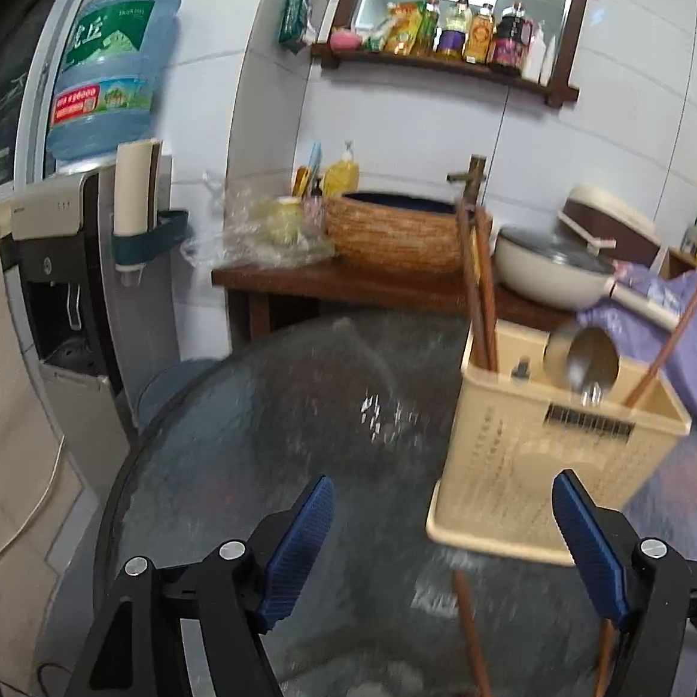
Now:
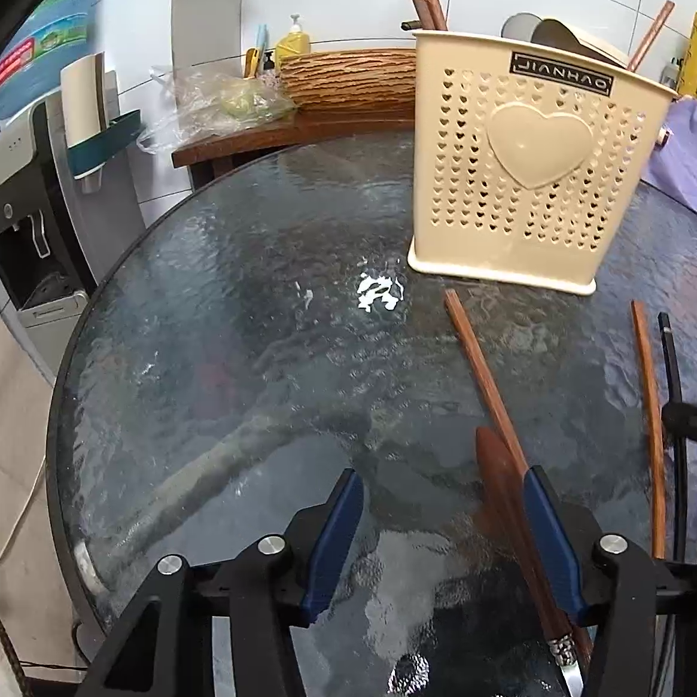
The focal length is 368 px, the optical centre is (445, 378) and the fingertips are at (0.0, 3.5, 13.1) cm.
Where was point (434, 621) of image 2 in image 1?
out of view
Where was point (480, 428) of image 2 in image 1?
[466, 694]
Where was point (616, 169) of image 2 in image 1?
[623, 478]
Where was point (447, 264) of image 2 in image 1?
[459, 534]
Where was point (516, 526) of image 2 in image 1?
out of view
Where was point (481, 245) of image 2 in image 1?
[491, 526]
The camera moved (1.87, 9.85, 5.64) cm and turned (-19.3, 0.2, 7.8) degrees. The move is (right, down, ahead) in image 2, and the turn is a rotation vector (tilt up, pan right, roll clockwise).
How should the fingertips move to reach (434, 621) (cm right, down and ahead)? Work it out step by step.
In image 1: out of view, so can't triangulate
Estimated depth ≈ 11.4 cm
Right of the camera ≈ -0.4 cm
Down from the camera ≈ 9.0 cm
Offset = (right, down, depth) - fingertips = (-0.4, 9.0, 11.4) - (0.0, 3.5, 13.1) = (-0.4, 5.5, -1.7) cm
Would the fingertips close on that exact spot? no
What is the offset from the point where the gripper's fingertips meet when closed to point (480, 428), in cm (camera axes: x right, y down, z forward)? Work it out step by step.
In image 1: (466, 694)
Lens distortion: too large to triangulate
Estimated depth ≈ 15.5 cm
Right of the camera = (x - centre x) × depth / focal length = (480 - 445) × 15.5 / 368 = 1.5 cm
Down from the camera = (y - centre y) × depth / focal length = (428 - 378) × 15.5 / 368 = 2.1 cm
Offset = (right, down, depth) - fingertips = (1.5, 2.1, 15.5) - (0.0, 3.5, 13.1) = (1.5, -1.4, 2.4) cm
Would the fingertips close on that exact spot? no
